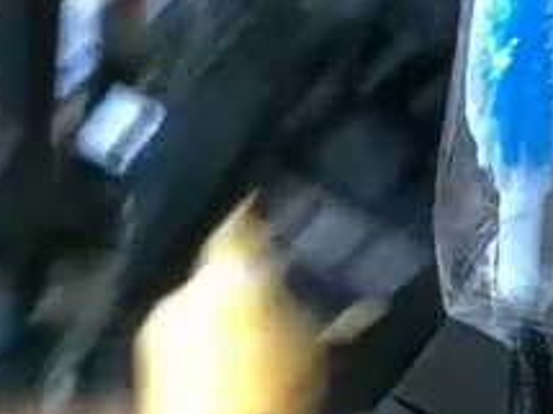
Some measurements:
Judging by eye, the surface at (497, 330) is 0.090 m from the camera.
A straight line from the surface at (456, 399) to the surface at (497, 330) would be 0.019 m long.
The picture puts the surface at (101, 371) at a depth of 0.639 m.
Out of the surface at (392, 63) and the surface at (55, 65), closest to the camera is the surface at (392, 63).
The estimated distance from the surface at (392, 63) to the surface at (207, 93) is 0.060 m.
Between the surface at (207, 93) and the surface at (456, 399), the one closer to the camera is the surface at (456, 399).
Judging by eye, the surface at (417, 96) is 0.268 m from the camera.
